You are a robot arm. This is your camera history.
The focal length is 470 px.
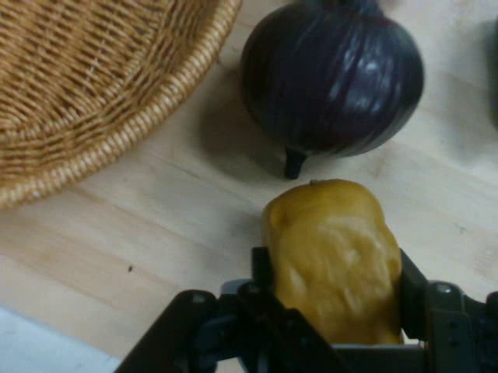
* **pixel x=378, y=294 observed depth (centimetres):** 15.1
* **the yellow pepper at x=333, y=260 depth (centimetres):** 15.5
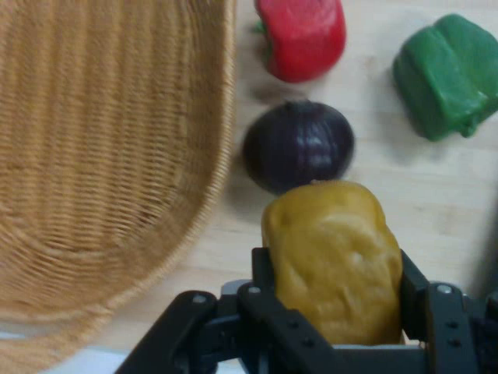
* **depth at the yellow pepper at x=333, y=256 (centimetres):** 15.3
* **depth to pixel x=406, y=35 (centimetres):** 39.4
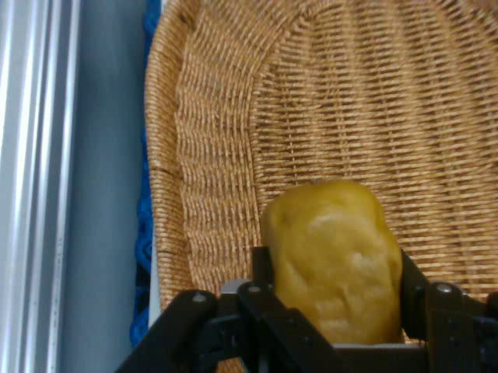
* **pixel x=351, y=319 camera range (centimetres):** 14.6
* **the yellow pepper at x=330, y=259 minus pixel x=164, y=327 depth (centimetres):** 3.5
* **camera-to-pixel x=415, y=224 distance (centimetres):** 29.1
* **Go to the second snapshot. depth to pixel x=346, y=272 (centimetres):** 15.1
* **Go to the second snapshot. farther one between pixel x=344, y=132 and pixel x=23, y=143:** pixel x=23, y=143
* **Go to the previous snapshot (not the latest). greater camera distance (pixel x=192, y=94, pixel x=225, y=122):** pixel x=192, y=94
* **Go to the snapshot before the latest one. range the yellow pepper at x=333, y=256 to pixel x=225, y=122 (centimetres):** 19.6
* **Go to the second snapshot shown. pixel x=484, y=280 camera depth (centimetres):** 35.7
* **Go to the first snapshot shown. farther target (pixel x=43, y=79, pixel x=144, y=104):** pixel x=43, y=79
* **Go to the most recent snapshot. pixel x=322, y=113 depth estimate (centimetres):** 31.8
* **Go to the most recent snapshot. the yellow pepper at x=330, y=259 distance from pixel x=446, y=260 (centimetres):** 16.1
